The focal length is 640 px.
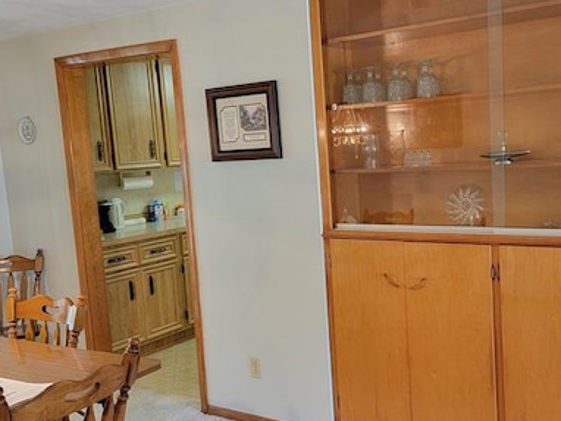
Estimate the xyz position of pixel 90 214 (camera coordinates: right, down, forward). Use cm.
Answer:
(-121, 3, 421)

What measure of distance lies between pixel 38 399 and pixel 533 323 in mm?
1866

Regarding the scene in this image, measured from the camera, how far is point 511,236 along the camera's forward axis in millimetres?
2615

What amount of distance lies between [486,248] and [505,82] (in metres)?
0.72

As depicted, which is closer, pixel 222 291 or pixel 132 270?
pixel 222 291

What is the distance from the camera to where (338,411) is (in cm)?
322

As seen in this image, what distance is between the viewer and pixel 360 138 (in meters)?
3.16

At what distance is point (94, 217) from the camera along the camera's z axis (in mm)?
4250

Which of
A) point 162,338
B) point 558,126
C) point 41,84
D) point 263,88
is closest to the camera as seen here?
point 558,126

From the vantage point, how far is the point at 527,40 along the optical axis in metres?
2.65

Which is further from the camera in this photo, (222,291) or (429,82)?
(222,291)

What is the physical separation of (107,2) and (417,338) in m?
2.29

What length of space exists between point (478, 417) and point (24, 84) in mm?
3384

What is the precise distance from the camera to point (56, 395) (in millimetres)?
1766

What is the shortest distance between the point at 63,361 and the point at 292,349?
4.09ft

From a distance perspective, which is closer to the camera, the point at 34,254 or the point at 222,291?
the point at 222,291

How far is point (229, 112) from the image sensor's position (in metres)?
3.37

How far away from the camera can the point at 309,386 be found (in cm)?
330

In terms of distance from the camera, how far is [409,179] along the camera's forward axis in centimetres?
305

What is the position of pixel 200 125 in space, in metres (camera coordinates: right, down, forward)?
(-0.43, -0.46, 3.54)

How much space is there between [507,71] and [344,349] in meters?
1.52

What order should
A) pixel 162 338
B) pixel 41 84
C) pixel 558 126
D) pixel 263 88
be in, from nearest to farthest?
1. pixel 558 126
2. pixel 263 88
3. pixel 41 84
4. pixel 162 338

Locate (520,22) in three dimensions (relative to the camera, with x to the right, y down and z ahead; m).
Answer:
(1.01, -0.79, 2.65)
